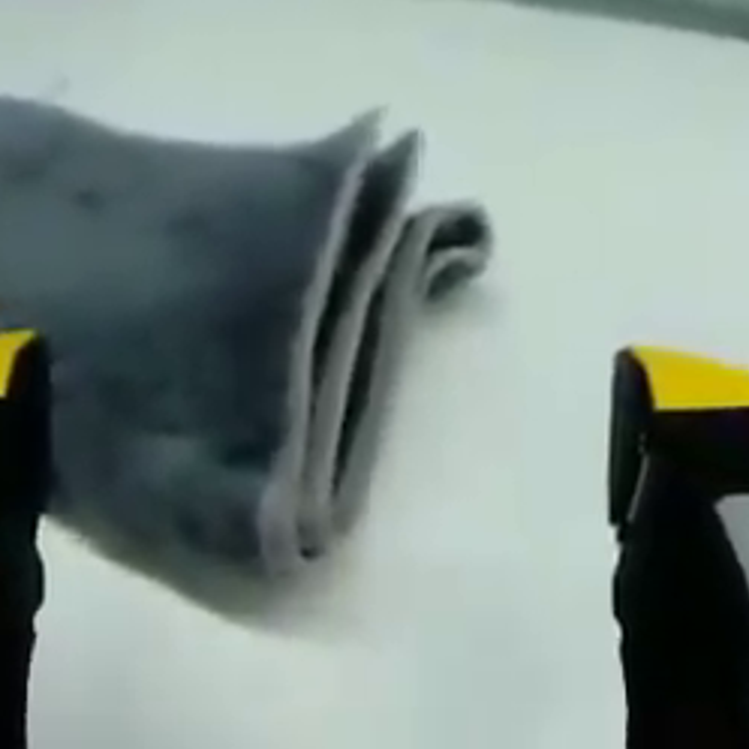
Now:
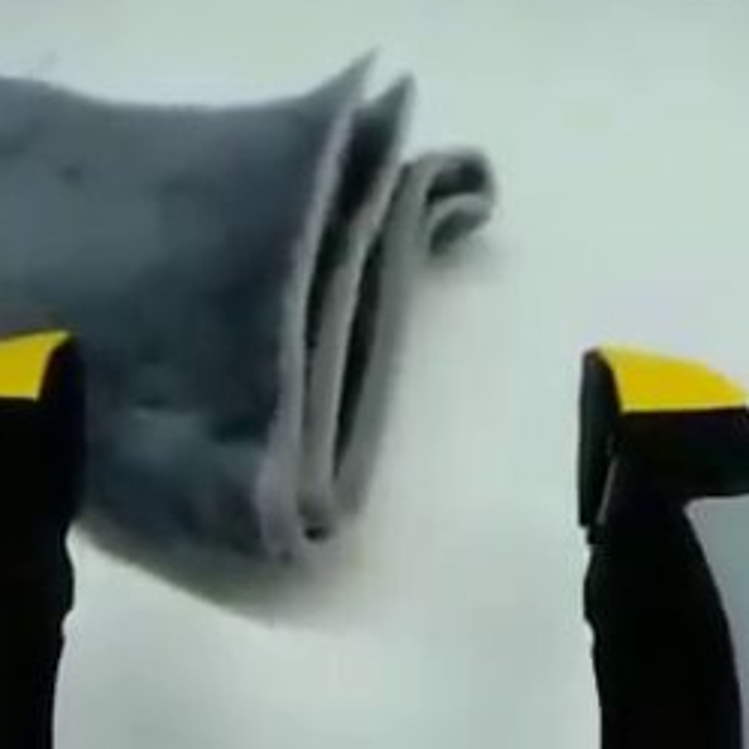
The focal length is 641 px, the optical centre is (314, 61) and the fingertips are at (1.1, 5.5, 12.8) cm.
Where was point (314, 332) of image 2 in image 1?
[319, 371]
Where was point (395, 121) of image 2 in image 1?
[403, 175]
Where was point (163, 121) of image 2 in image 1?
[176, 156]
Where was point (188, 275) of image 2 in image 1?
[197, 308]
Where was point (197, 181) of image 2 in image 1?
[207, 218]
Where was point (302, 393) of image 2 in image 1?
[306, 427]
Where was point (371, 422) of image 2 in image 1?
[365, 455]
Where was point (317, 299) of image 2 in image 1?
[323, 340]
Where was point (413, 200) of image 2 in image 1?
[414, 250]
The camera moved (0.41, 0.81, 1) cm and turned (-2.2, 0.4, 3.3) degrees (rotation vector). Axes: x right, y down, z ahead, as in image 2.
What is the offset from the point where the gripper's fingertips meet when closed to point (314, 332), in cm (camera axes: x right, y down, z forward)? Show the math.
In image 1: (319, 371)
Lens distortion: too large to triangulate
Estimated depth ≈ 13.5 cm
Right of the camera ≈ 0.0 cm
Down from the camera ≈ 6.1 cm
Offset = (right, down, depth) - fingertips = (0.0, 6.1, 13.5) - (1.1, 5.5, 12.8) = (-1.1, 0.6, 0.7) cm
Between the fingers? maybe
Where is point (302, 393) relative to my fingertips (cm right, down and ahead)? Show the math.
In image 1: (306, 427)
Lens distortion: too large to triangulate
Estimated depth ≈ 12.0 cm
Right of the camera ≈ -0.2 cm
Down from the camera ≈ 6.9 cm
Offset = (right, down, depth) - fingertips = (-0.2, 6.9, 12.0) - (1.1, 5.5, 12.8) = (-1.3, 1.4, -0.8) cm
Between the fingers? maybe
